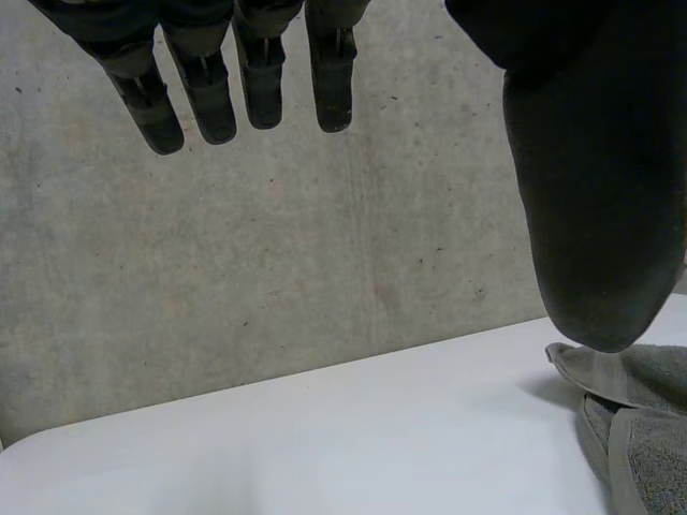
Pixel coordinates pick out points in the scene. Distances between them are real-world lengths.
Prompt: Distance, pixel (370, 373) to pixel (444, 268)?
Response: Roughly 22.9 centimeters in a straight line.

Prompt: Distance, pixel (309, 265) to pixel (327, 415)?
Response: Roughly 23.6 centimeters in a straight line.

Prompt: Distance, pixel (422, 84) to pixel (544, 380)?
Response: Roughly 49.5 centimeters in a straight line.

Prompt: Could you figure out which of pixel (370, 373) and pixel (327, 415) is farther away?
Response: Pixel (370, 373) sits farther back.

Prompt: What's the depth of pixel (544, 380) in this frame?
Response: That's 59.7 centimeters.

